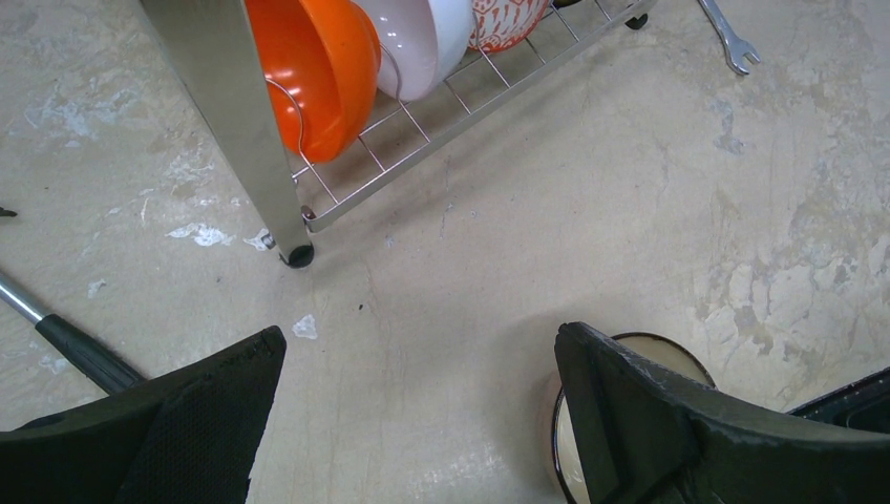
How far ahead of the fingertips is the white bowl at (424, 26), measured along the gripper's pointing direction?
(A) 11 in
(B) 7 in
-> (B)
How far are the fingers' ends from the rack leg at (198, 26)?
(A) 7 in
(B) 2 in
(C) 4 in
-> (C)
